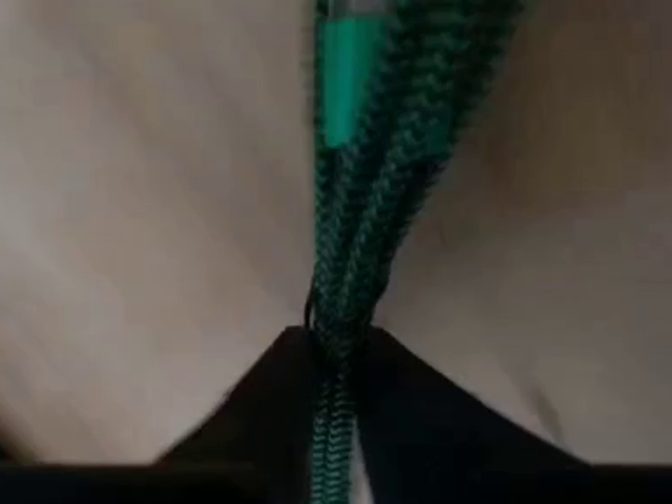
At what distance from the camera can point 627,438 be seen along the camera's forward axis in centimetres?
10.8

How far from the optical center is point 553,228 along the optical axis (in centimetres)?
8.8

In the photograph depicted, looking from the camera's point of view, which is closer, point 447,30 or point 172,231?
point 447,30

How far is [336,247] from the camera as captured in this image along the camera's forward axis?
88 mm

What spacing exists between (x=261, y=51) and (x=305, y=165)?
19 millimetres

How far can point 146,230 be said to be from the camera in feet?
0.374

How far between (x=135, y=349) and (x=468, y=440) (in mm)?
98

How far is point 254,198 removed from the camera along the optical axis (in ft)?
0.332

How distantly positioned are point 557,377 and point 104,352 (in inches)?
4.26

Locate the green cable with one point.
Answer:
[364, 149]

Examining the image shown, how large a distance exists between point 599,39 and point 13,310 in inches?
5.79

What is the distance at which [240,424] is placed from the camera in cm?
6.6

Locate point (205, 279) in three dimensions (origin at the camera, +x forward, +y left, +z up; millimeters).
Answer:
(117, 27, -6)

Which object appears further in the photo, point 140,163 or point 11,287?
point 11,287

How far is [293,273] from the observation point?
0.109 meters

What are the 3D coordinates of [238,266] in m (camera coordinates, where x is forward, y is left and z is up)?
(0.112, 0.019, -0.003)

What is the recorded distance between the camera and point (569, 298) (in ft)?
0.309

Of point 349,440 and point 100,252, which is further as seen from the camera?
point 100,252
